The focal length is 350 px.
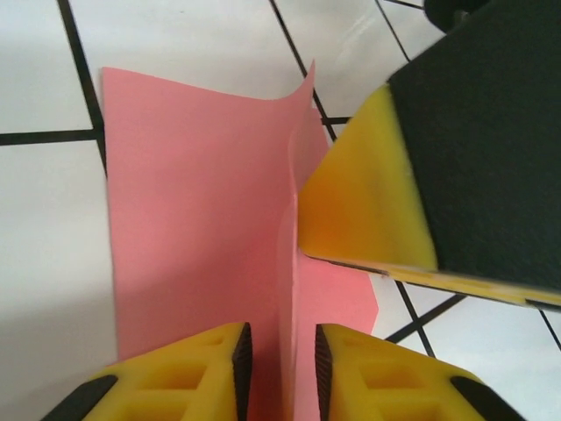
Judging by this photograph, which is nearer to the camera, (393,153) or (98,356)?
(393,153)

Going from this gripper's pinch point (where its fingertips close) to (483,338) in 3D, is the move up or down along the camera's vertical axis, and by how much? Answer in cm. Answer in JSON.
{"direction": "down", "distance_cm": 2.6}

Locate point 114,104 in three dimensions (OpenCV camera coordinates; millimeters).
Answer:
(-56, -36, 117)

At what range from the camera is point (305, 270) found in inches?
5.07

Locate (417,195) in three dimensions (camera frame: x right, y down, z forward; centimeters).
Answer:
(2.4, -0.3, 5.9)

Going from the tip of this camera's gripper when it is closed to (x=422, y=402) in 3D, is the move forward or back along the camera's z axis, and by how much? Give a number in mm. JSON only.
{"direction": "back", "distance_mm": 37}

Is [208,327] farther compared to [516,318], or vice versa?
[516,318]

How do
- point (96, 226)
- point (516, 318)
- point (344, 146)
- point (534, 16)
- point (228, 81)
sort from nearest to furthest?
point (534, 16) < point (344, 146) < point (96, 226) < point (228, 81) < point (516, 318)

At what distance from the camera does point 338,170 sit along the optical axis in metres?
0.076

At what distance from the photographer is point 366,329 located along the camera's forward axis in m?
0.132

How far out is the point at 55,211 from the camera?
96 millimetres

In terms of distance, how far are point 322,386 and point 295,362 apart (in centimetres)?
2.9

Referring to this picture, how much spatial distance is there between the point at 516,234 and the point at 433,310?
11.5 centimetres

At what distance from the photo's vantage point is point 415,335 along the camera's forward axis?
144mm

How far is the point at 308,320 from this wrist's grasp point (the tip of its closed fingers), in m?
0.029

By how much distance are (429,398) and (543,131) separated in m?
0.046

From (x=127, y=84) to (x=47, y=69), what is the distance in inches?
0.93

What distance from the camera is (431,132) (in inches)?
2.33

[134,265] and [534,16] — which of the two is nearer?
[534,16]

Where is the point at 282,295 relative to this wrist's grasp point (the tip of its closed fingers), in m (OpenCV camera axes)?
(0.000, -0.006, 0.025)

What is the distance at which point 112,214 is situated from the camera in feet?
0.339

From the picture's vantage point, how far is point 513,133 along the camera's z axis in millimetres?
53

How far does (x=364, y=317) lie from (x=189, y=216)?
7.7 centimetres

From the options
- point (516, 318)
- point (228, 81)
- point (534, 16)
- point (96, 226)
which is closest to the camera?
point (534, 16)

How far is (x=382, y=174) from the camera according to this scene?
0.063 m

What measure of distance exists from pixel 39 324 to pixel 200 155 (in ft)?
0.230

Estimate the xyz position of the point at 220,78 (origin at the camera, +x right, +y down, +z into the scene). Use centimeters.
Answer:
(-2.4, -5.6, 14.4)
